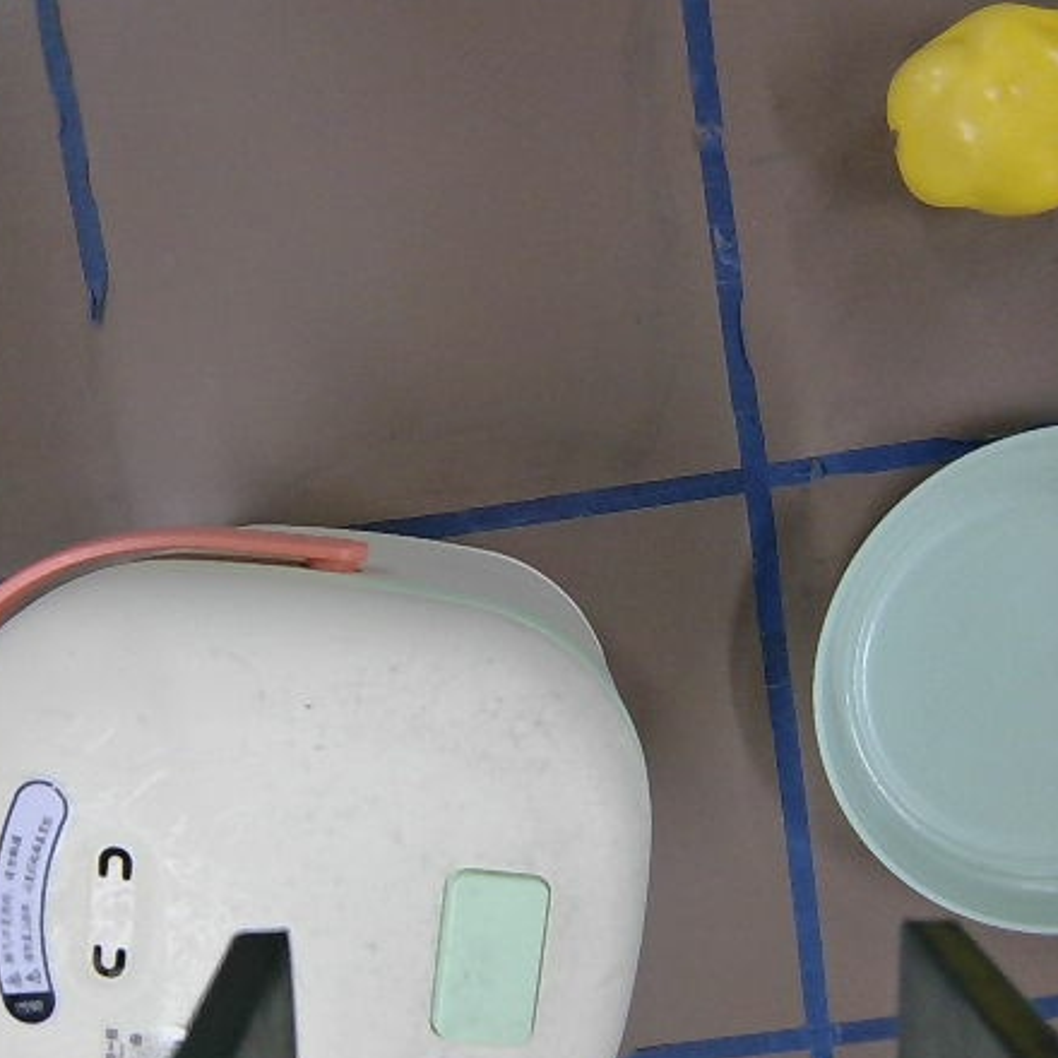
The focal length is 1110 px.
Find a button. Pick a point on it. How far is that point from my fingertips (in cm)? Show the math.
Where the fingertips would meet: at (592, 966), depth ≈ 16.0 cm
Button: at (491, 950), depth ≈ 27.6 cm
Forward = object depth − fingertip depth = 27.6 − 16.0 = 11.6 cm
Right of the fingertips ≈ -1.7 cm
Down from the fingertips ≈ 4.0 cm
Straight-line distance = √(forward² + right² + down²) = √(11.6² + (-1.7)² + 4.0²) = 12.4 cm
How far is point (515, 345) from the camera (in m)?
0.438
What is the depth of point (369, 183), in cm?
43.1
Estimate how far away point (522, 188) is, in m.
0.430
